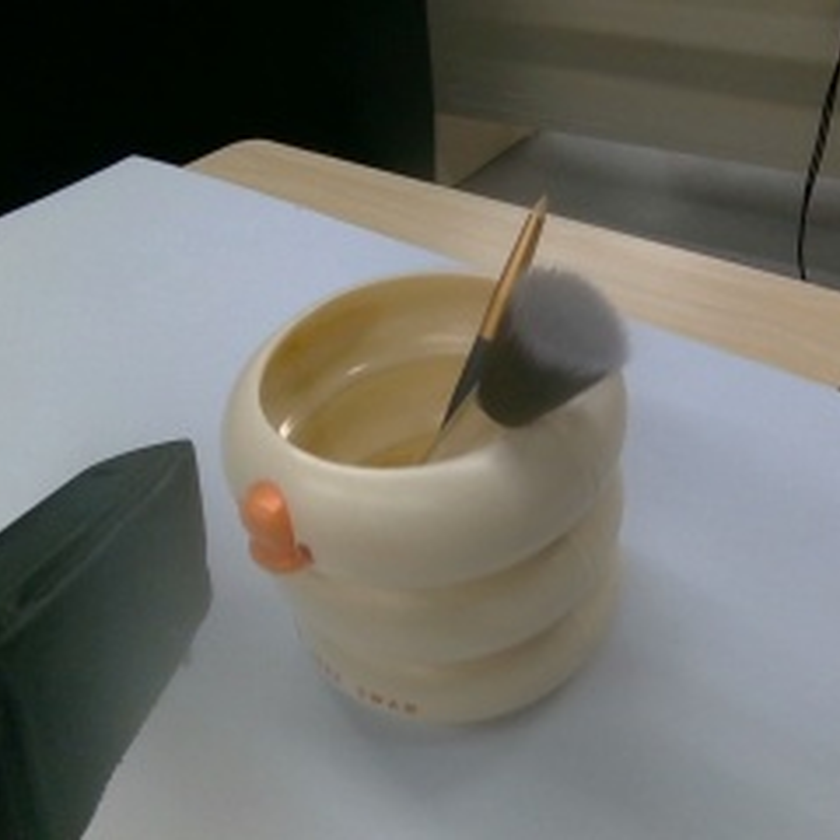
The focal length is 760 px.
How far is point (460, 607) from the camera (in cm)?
18.0
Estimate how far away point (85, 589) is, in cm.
6.5
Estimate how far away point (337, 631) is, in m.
0.194
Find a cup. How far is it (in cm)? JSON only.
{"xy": [442, 561], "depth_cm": 16.5}
